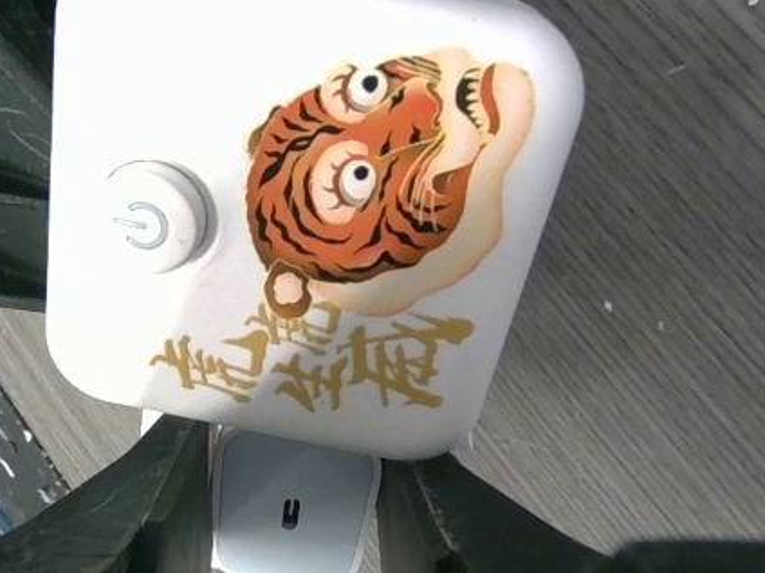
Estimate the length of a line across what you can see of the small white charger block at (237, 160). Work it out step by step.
True size ≈ 5.7 cm
Opposite edges: (54, 122), (543, 225)
Apparent size = √((543 - 54)² + (225 - 122)²) = 500 px
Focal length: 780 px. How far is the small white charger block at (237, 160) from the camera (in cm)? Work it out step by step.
Depth = focal length · true size / apparent size = 780 · 5.7 / 500 = 8.9 cm
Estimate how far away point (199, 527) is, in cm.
12.1
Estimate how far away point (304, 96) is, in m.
0.084
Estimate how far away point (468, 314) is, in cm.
9.2
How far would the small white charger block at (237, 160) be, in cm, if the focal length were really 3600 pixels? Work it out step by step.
Depth = focal length · true size / apparent size = 3600 · 5.7 / 500 = 41.0 cm
